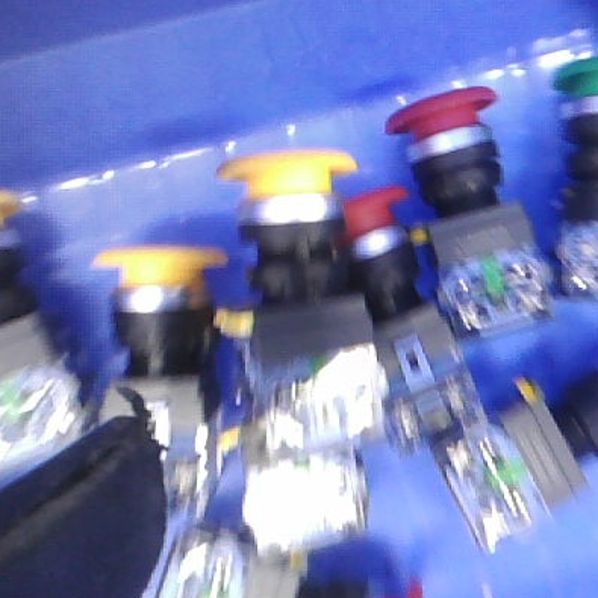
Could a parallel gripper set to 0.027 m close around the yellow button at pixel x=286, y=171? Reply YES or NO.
YES
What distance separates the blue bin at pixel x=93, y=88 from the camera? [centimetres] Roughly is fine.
25
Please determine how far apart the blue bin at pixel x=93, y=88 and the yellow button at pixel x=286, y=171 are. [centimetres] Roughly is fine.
10
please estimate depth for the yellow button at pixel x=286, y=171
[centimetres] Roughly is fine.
19
